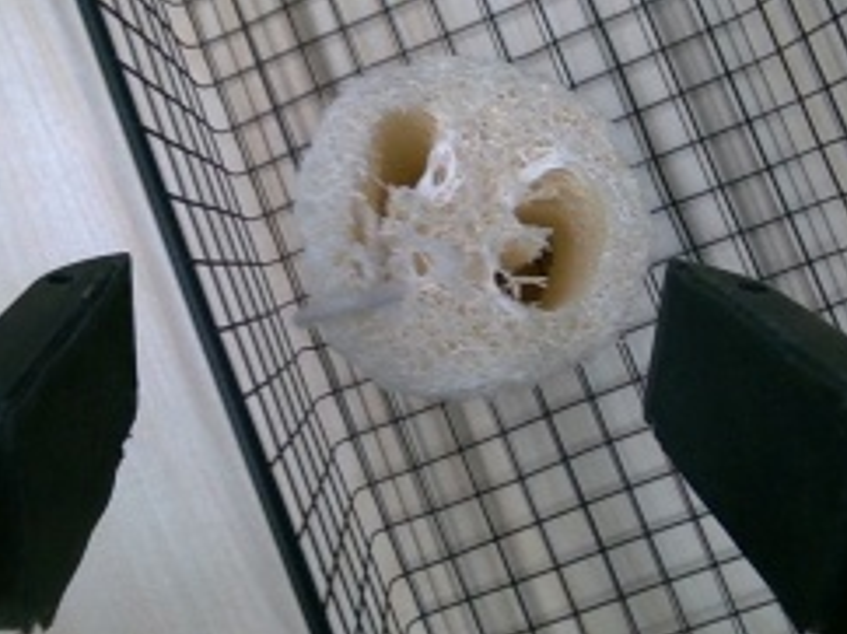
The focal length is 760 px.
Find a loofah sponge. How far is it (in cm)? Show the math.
Location: (470, 201)
Opposite edges: (299, 229), (645, 229)
Apparent size = 645 - 299 = 346 px
Real size ≈ 5.8 cm
Distance = focal length * real size / apparent size = 760 * 5.8 / 346 = 12.7 cm
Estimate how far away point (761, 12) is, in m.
0.20
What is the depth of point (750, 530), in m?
0.08
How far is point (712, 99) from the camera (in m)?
0.20
